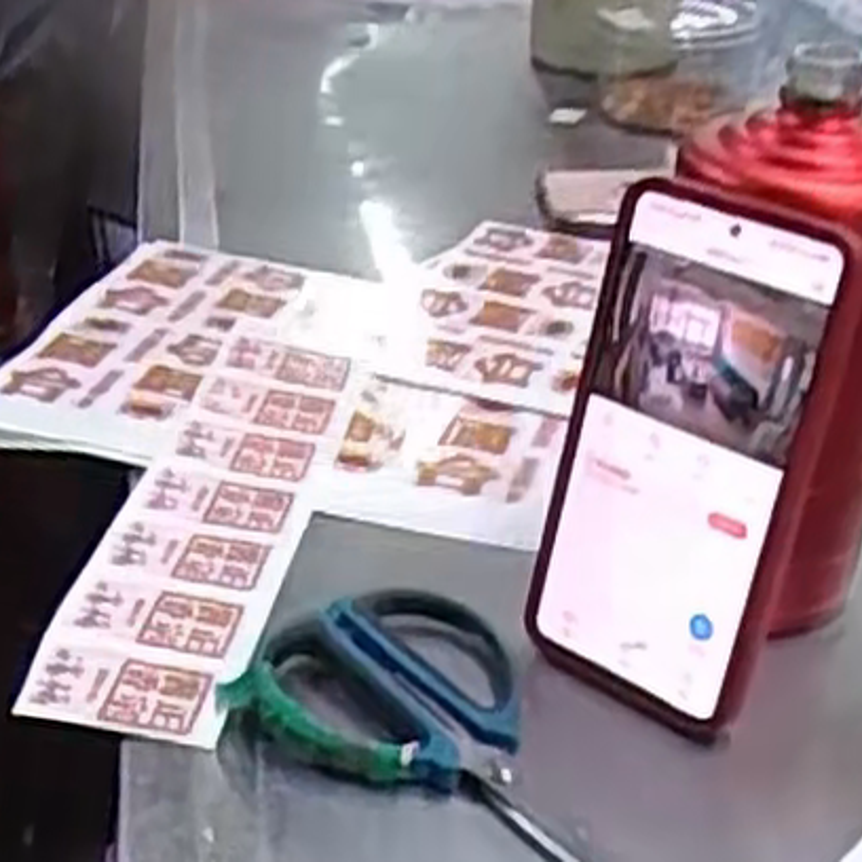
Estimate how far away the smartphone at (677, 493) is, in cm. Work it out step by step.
Edges: (757, 200), (623, 703)
Actual size parallel to the image plane ~ 16.7 cm
Size in pixels = sqrt((757 - 623)**2 + (703 - 200)**2) = 521 px
Focal length ~ 1560 px
Distance = focal length * actual size / size in pixels = 1560 * 16.7 / 521 = 50.0 cm
